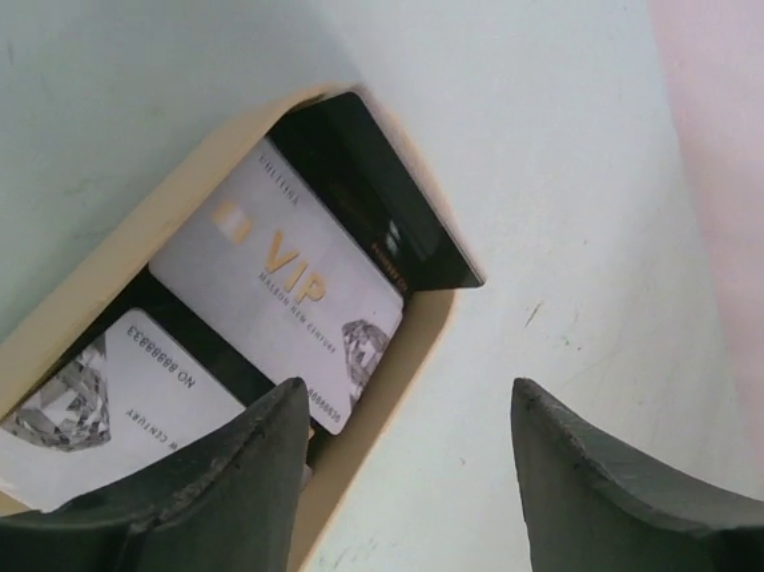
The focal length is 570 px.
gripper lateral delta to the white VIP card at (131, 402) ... 7.3 centimetres to the left
